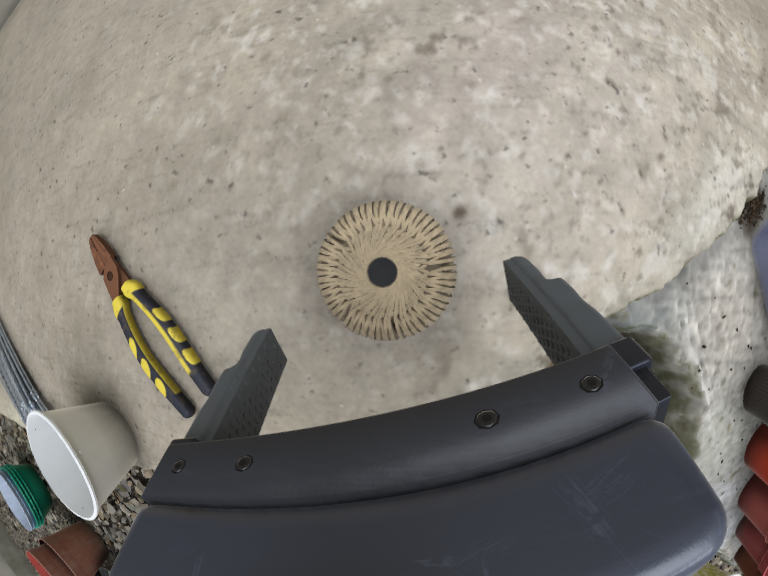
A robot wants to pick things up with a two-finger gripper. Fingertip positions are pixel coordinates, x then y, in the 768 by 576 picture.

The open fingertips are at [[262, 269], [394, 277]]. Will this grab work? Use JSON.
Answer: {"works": false, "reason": "finger_hits_object"}

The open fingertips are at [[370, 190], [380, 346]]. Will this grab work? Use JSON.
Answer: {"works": true}

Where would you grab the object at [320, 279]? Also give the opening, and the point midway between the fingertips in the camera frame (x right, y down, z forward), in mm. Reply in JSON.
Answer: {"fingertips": [[363, 193], [417, 343]], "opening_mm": 90, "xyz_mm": [4, -11, 194]}

